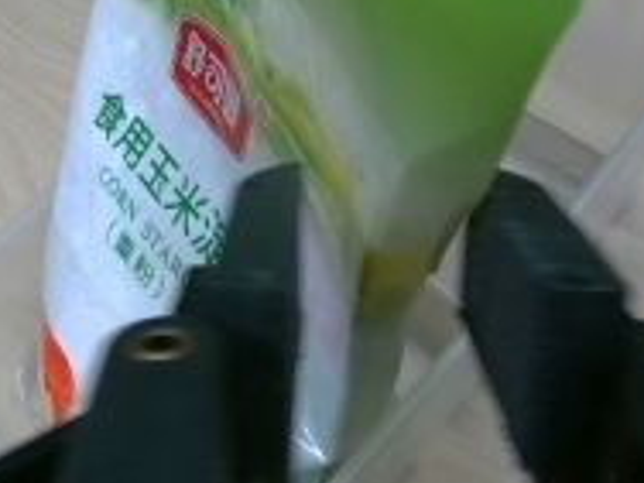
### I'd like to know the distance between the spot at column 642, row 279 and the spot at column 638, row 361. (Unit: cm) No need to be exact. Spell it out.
nineteen centimetres

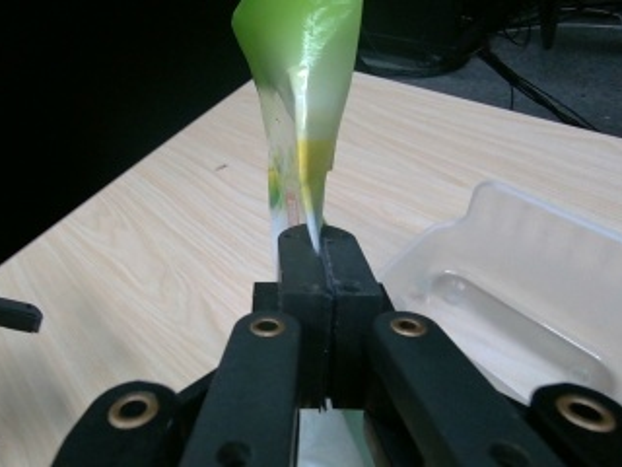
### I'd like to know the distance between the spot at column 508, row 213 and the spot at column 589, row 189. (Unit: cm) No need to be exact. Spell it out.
fifteen centimetres

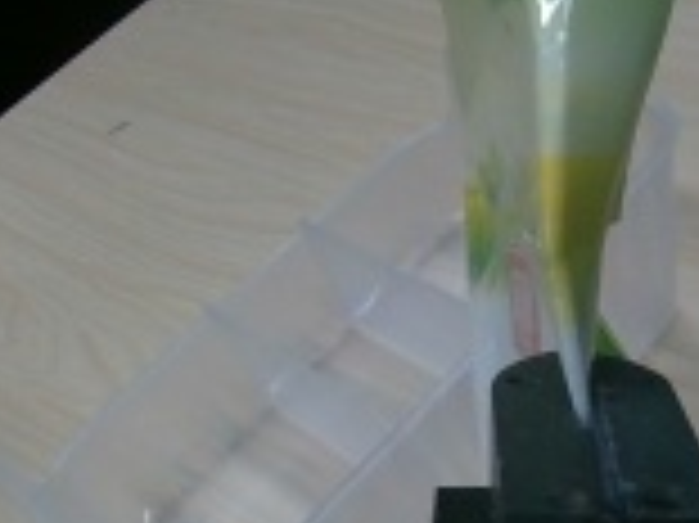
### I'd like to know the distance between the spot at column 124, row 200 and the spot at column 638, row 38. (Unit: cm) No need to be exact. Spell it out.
fifty centimetres

